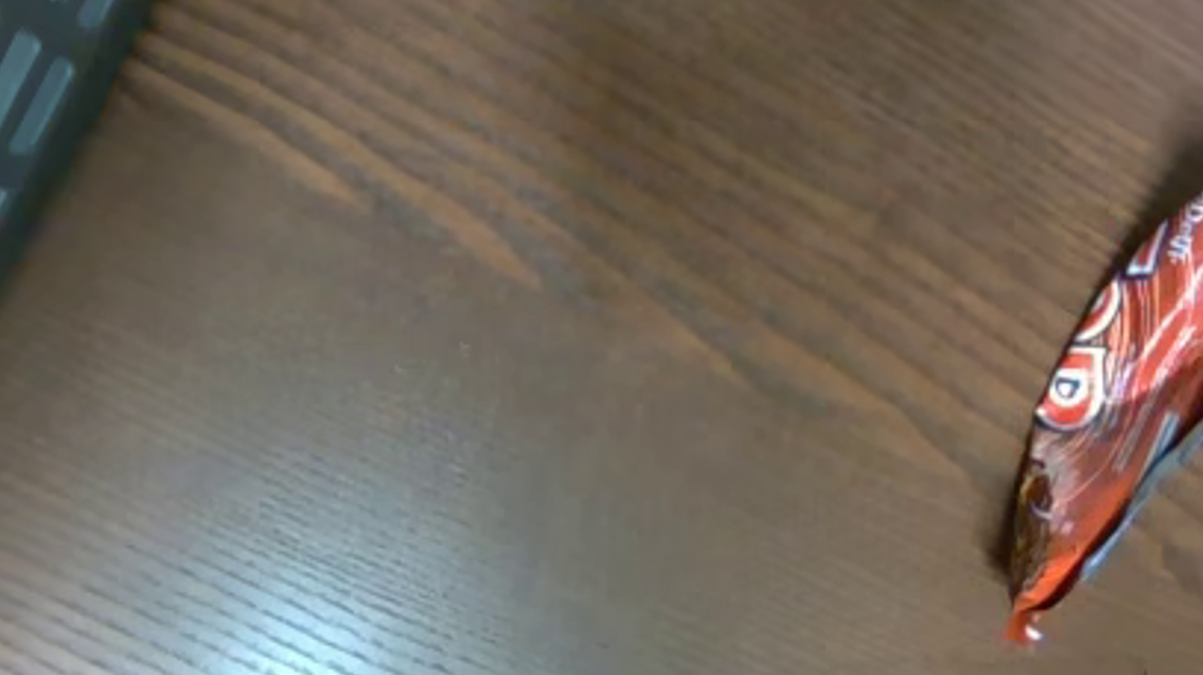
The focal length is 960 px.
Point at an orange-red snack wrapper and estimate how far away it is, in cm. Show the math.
Location: (1172, 346)
Opposite edges: (1061, 355), (1185, 459)
Apparent size = √((1185 − 1061)² + (459 − 355)²) = 162 px
Real size ≈ 5.3 cm
Depth = focal length × real size ÷ apparent size = 960 × 5.3 ÷ 162 = 31.4 cm
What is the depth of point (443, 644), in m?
0.318
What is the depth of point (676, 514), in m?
0.323
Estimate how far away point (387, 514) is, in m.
0.312
